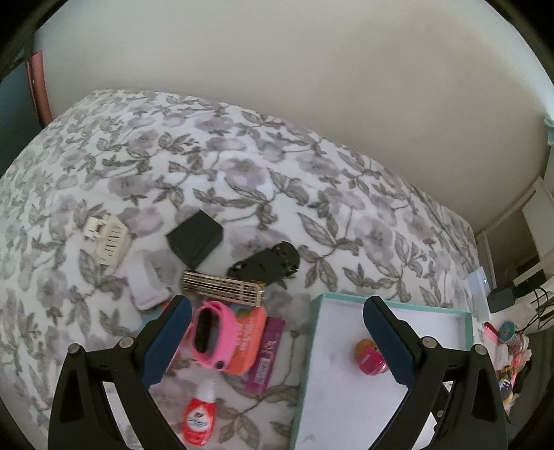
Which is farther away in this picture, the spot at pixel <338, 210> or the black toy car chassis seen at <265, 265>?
The spot at pixel <338, 210> is farther.
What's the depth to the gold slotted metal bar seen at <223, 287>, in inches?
The camera is 7.1 inches from the gold slotted metal bar seen at <223, 287>.
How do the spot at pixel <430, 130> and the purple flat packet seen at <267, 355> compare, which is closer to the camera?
The purple flat packet seen at <267, 355>, I think.
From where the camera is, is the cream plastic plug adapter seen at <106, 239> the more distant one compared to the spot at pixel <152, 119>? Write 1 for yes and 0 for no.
0
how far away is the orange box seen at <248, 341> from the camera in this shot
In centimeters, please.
Somewhere near 17.0 centimeters.
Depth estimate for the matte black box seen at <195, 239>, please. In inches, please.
I'd say 7.9 inches.
